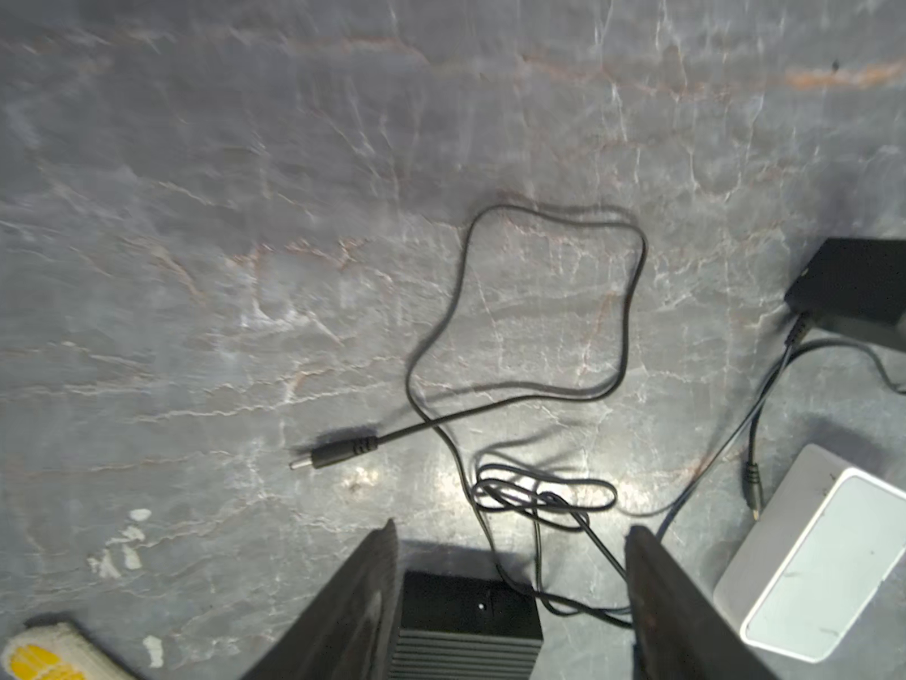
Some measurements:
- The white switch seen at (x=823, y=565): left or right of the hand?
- Right.
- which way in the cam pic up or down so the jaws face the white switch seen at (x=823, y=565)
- Down.
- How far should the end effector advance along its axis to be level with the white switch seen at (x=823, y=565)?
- 2.5 inches.
